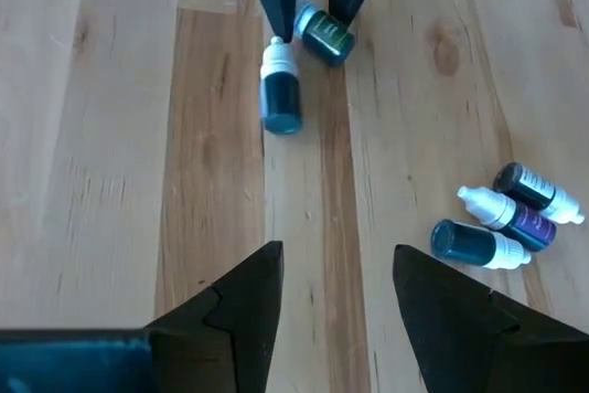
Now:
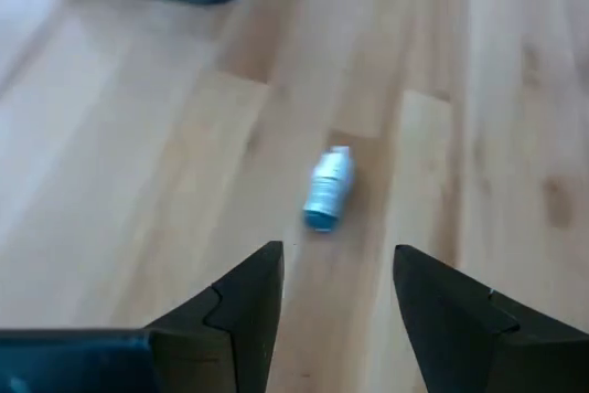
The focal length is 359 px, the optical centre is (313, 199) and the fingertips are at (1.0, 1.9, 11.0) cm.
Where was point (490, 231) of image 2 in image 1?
[379, 91]
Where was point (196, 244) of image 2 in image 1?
[37, 166]
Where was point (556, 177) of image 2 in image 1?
[440, 24]
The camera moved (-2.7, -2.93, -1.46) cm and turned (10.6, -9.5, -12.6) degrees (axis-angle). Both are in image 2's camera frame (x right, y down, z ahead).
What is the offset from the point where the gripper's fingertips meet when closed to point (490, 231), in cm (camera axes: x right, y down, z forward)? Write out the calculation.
Same point in image 1: (379, 91)
Lens distortion: small
With the camera's turn undone = (379, 91) rotated by (-10.6, 9.5, 12.6) degrees = (455, 180)
Shift in y = 180 - 231 = -51 px
Pixels from centre = 180 - 199 = -19 px
Depth = (focal length · move down - pixels from centre · move ahead) / shift = (359 · (-2.93) - (-19) · (-1.46)) / (-51) = (-1051.87 - 27.74) / (-51) = -1079.61 / (-51) = 21.2 cm
Right of the camera = (x - centre x) · depth / focal length = (490 - 313) · 21.2 / 359 = 10.5 cm
Down from the camera = (y - centre y) · depth / focal length = (231 - 199) · 21.2 / 359 = 1.9 cm
Offset = (right, down, depth) - fingertips = (10.5, 1.9, 21.2) - (1.0, 1.9, 11.0) = (9.5, 0.0, 10.2) cm
Would closing now pinch that exact spot? no
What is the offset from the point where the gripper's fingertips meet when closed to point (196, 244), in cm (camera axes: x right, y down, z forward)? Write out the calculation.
Same point in image 1: (37, 166)
Lens distortion: small
With the camera's turn undone = (37, 166) rotated by (-10.6, 9.5, 12.6) degrees = (129, 185)
Shift in x = 129 - 196 = -67 px
Pixels from centre = 129 - 313 = -184 px
Depth = (focal length · move right - pixels from centre · move ahead) / shift = (359 · (-2.7) - (-184) · (-1.46)) / (-67) = (-969.3 - 268.64) / (-67) = -1237.94 / (-67) = 18.5 cm
Right of the camera = (x - centre x) · depth / focal length = (196 - 313) · 18.5 / 359 = -6.0 cm
Down from the camera = (y - centre y) · depth / focal length = (244 - 199) · 18.5 / 359 = 2.3 cm
Offset = (right, down, depth) - fingertips = (-6.0, 2.3, 18.5) - (1.0, 1.9, 11.0) = (-7.0, 0.4, 7.5) cm
Would closing now pinch that exact spot? no
